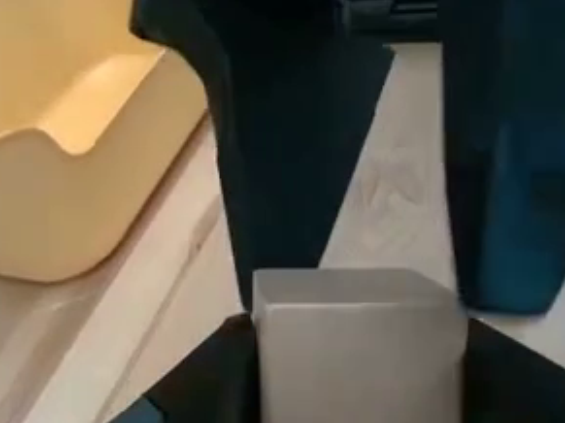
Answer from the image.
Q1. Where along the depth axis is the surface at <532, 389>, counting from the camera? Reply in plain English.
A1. The distance between the camera and the surface at <532, 389> comes out to 7.5 centimetres.

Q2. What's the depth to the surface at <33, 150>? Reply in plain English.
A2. The surface at <33, 150> lies at roughly 32.0 centimetres from the camera.

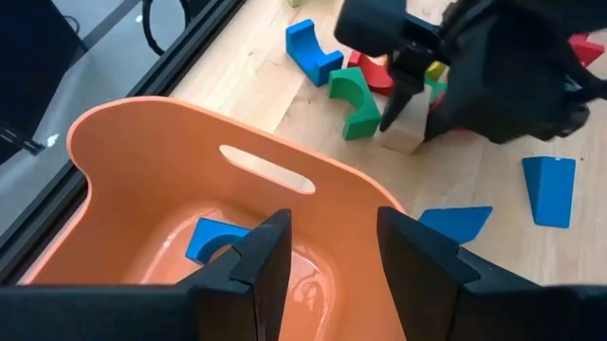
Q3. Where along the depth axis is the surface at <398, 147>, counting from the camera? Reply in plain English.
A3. The distance between the camera and the surface at <398, 147> comes out to 28.2 centimetres.

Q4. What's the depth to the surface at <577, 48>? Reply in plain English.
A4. The surface at <577, 48> lies at roughly 32.2 centimetres from the camera.

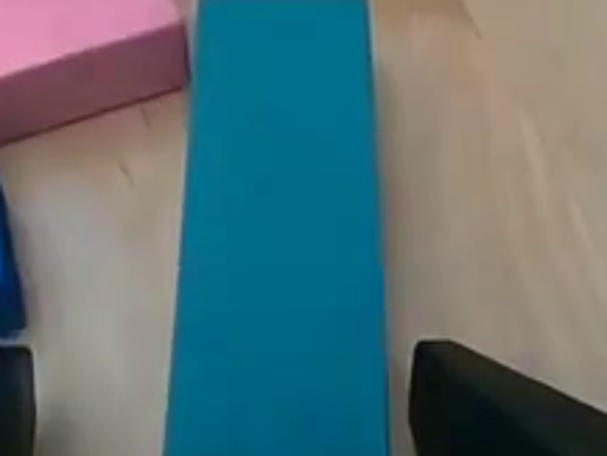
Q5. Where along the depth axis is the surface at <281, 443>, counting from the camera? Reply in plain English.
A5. The distance between the camera and the surface at <281, 443> comes out to 9.7 centimetres.

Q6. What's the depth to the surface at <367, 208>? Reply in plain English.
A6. The surface at <367, 208> lies at roughly 11.3 centimetres from the camera.

